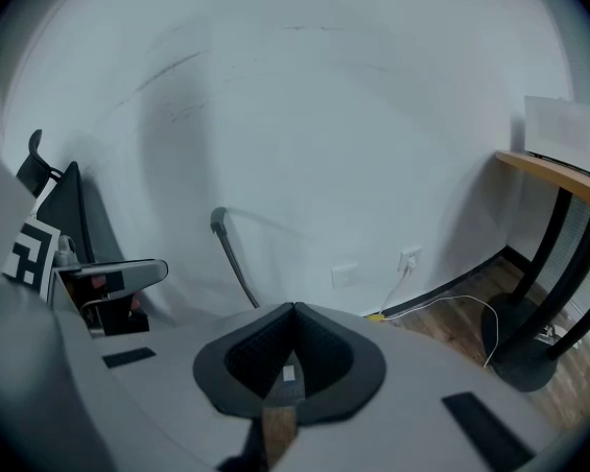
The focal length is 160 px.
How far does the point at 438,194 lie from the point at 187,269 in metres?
0.851

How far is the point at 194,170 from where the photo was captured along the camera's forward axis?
0.322 metres

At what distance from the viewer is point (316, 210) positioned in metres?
0.394

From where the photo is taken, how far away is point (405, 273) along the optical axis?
0.539 metres

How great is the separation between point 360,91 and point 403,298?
798mm

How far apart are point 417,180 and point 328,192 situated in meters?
0.273

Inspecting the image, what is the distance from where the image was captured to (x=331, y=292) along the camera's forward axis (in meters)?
0.545

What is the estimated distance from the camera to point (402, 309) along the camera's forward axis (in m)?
0.654

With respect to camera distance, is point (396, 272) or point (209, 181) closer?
point (209, 181)

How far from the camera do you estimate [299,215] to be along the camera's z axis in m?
0.398

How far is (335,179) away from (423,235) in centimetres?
39.1

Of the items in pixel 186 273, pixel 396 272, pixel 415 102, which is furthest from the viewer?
pixel 396 272

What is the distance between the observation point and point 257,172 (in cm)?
34.0

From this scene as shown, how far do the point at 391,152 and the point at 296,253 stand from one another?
373 millimetres

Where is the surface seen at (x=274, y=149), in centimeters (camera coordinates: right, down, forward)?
(-4.7, -19.0, 31.8)

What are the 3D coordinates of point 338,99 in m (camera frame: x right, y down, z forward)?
(0.095, -0.298, 0.270)

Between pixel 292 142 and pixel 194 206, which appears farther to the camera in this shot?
pixel 194 206

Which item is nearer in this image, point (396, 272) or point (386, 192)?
point (386, 192)

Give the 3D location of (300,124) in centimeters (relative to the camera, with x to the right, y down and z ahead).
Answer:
(1.1, -24.0, 29.5)

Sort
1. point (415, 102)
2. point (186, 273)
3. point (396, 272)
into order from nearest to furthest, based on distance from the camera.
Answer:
point (415, 102), point (186, 273), point (396, 272)

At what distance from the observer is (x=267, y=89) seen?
9.94 inches

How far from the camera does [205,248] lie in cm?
42.3

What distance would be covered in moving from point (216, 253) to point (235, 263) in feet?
0.445
